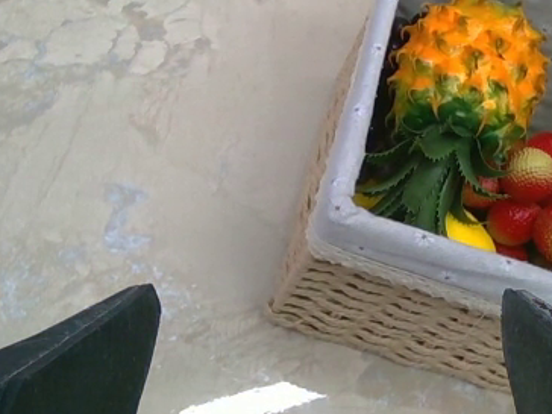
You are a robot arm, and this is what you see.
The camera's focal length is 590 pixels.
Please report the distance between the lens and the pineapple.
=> ~0.336m
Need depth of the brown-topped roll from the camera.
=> I'd need a view that shows the brown-topped roll, and this one doesn't.
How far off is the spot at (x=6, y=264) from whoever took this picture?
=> ~0.435m
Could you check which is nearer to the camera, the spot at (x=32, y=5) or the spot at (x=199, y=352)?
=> the spot at (x=199, y=352)
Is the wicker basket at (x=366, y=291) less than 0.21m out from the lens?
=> no
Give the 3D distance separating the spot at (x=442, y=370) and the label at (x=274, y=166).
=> I can't see the label here.
